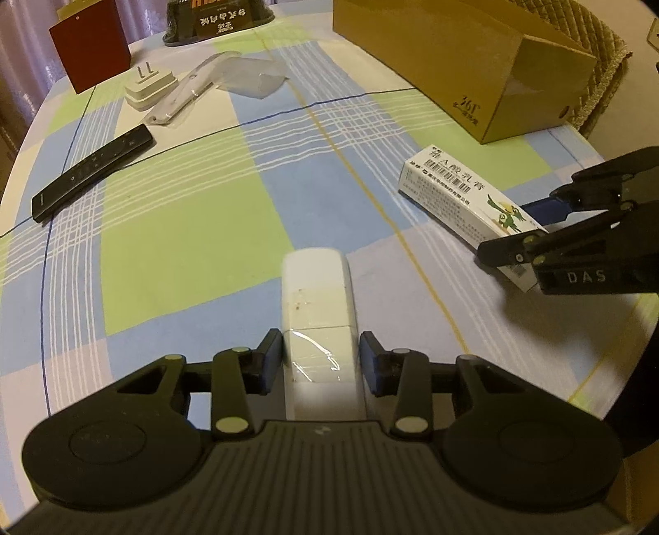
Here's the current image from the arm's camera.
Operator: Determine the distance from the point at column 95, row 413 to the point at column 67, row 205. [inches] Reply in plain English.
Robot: It comes to 11.0 inches.
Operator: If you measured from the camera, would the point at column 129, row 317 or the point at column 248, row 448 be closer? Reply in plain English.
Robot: The nearer one is the point at column 248, row 448.
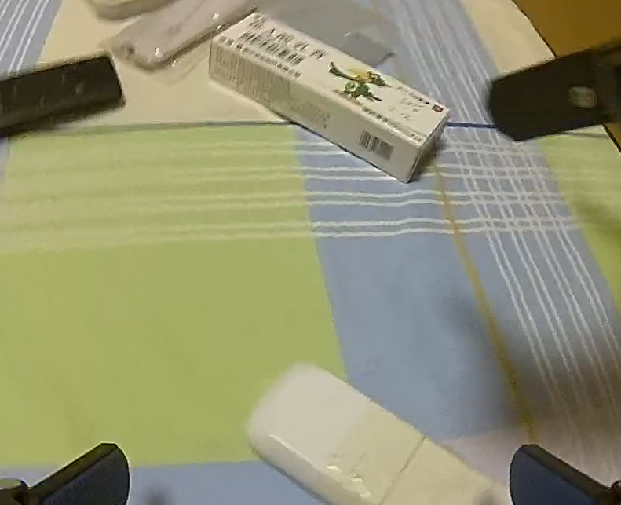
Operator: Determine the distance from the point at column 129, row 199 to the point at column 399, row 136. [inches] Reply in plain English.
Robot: It comes to 5.0 inches.
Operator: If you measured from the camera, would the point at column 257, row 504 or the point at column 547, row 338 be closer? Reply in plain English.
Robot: The nearer one is the point at column 257, row 504.
